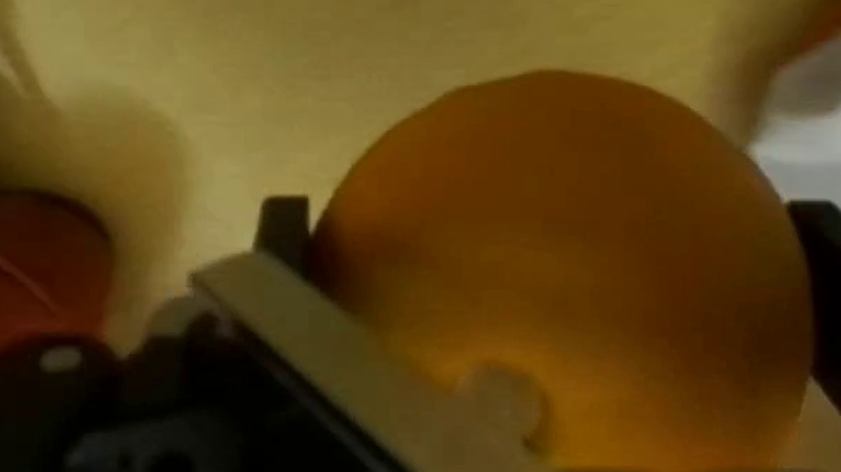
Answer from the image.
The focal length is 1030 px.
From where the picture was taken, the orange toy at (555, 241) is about 12.8 centimeters away.
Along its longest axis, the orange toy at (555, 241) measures 6.4 centimeters.
